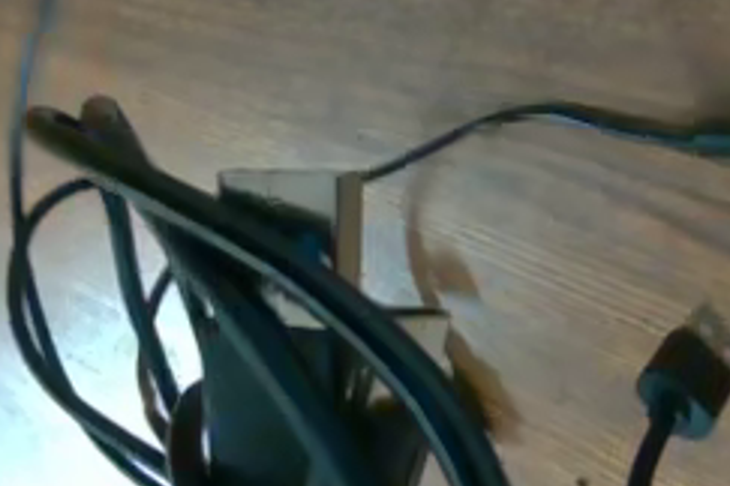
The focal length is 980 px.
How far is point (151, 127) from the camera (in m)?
0.381
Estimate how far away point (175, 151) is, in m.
0.376
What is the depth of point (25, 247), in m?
0.447
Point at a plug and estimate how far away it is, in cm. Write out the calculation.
Location: (686, 382)
Edge pixels: (667, 415), (725, 328)
Span in pixels = √((725 − 667)² + (415 − 328)²) = 105 px
True span ≈ 2.8 cm
Distance = focal length × true span / span in pixels = 980 × 2.8 / 105 = 26.1 cm
